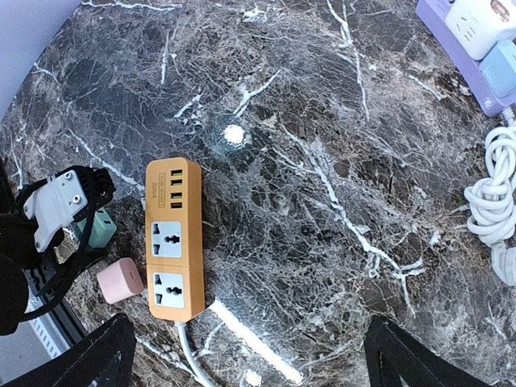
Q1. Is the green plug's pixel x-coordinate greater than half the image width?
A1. no

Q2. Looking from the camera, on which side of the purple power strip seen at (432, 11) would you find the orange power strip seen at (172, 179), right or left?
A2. left

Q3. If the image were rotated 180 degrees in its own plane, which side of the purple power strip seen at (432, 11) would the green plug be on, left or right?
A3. right

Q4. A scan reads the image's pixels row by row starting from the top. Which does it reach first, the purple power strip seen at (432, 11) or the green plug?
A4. the purple power strip

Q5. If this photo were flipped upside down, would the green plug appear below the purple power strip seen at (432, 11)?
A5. no

